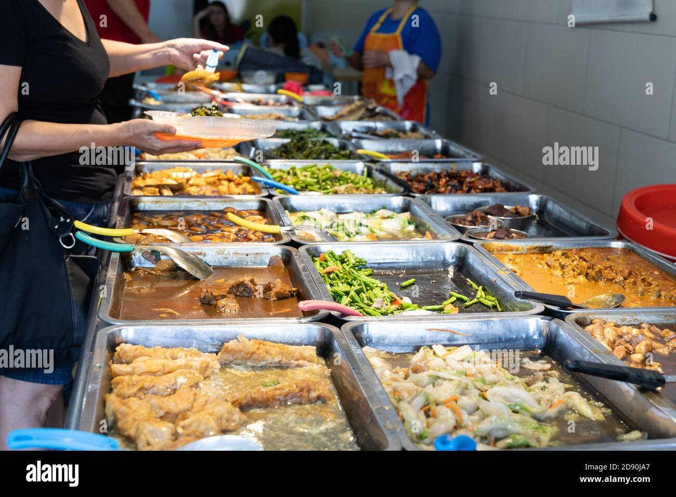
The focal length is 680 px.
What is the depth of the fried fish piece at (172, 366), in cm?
172.8
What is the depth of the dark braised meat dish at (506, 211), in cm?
319.7
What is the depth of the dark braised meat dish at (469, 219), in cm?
306.1
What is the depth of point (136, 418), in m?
1.505
